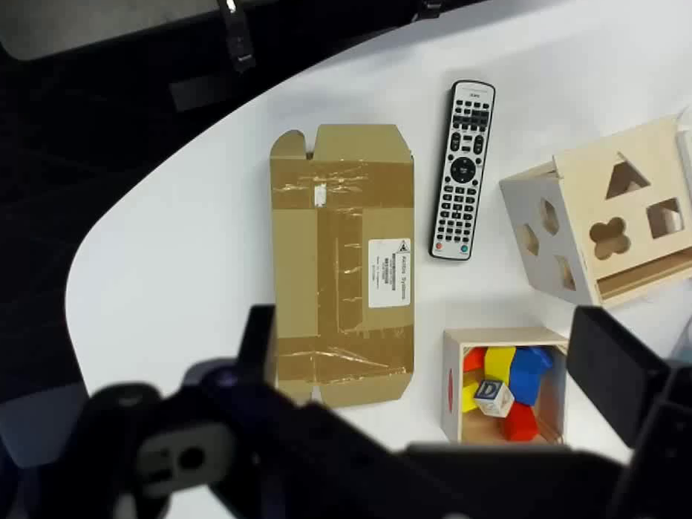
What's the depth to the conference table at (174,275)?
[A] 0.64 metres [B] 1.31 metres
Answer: A
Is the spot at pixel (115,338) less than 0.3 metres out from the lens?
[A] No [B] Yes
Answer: A
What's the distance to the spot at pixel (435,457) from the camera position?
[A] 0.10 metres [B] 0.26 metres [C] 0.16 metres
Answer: A
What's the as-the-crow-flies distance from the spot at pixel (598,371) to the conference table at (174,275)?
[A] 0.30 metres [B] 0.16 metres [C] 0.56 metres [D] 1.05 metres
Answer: C
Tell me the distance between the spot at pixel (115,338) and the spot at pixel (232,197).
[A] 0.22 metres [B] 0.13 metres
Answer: A
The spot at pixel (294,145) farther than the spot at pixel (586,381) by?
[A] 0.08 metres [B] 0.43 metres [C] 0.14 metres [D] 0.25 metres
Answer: B
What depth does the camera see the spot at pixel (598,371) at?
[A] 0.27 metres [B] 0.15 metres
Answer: B
